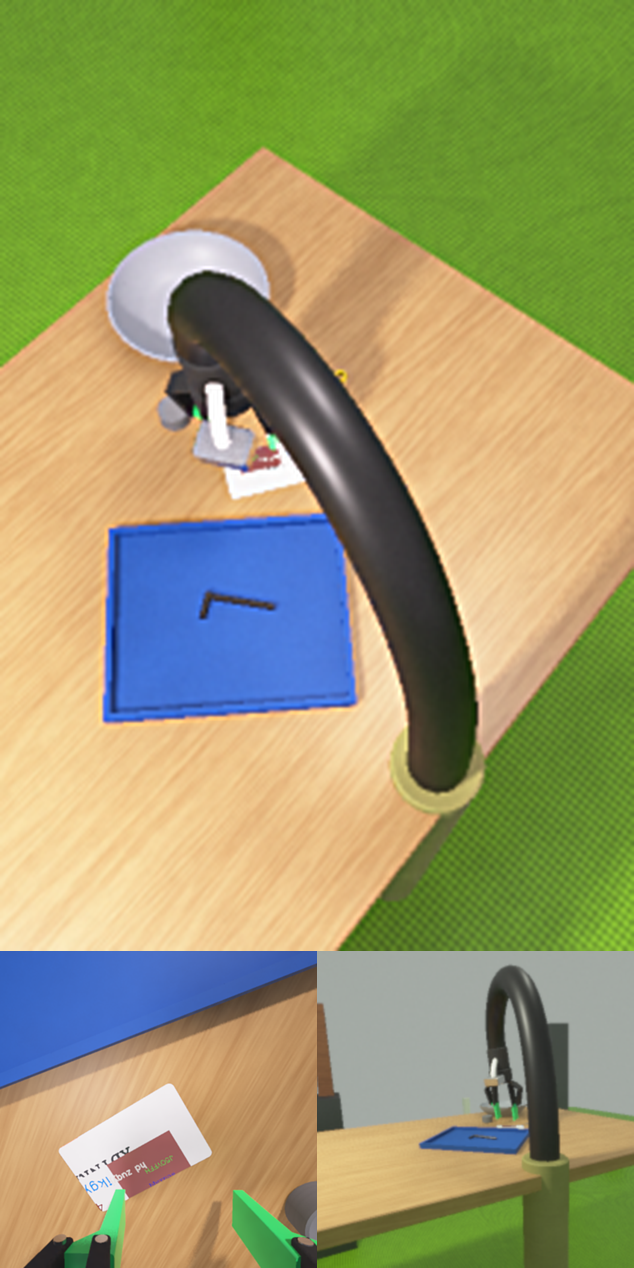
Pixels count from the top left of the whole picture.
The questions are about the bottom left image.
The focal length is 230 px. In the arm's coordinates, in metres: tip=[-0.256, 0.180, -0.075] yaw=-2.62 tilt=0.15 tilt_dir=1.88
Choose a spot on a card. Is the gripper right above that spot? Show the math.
Card: at (136, 1148)
Where the gripper would land: (174, 1188)
Gap right in the image: about -0.024 m
Gap up in the image: about 0.029 m
Image right, in the arm's axes = (cos(yaw), sin(yaw)) = (cos(-2.62), sin(-2.62)) = (-0.867, -0.498)
Image up, in the arm's axes = (-sin(yaw), cos(yaw)) = (0.498, -0.867)
Move = gap right * image right + gap up * image up = -0.024 * (-0.867, -0.498) + 0.029 * (0.498, -0.867) = (0.035, -0.013) m
New position = tip + move = (-0.256, 0.180) + (0.035, -0.013) = (-0.221, 0.167) m
Length of the move = sqrt(0.035^2 + (-0.013)^2) = 0.037 m
Lined up (within 0.02 m)? 0.037 >= 0.02, so no
